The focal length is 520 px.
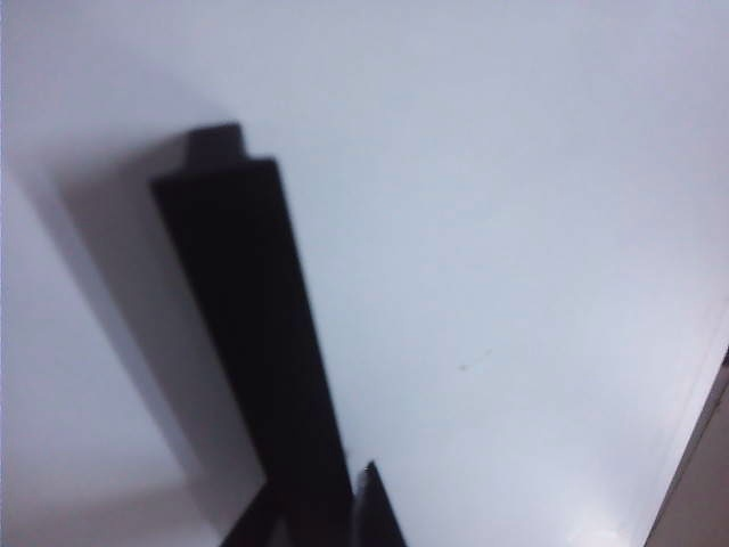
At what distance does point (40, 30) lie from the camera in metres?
0.07

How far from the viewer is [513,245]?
0.10m

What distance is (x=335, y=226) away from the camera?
9.1cm

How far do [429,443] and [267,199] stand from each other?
0.09m

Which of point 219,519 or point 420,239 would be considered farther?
point 219,519

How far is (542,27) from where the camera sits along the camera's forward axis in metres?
0.08

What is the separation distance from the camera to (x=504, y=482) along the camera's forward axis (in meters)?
0.15

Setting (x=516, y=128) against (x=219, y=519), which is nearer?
(x=516, y=128)

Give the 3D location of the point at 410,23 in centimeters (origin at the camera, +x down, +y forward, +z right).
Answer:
(-3.7, 7.6, 0.5)

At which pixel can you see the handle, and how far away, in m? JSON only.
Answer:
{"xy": [255, 341], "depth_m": 0.075}

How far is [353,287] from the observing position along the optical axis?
0.10 m

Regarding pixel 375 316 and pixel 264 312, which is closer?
pixel 264 312

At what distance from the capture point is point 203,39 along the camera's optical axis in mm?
70

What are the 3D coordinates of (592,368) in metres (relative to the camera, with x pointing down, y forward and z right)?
(0.023, 0.129, 0.054)

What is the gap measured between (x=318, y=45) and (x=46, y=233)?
0.05m

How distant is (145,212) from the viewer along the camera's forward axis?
7.9 centimetres

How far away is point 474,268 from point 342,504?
51mm
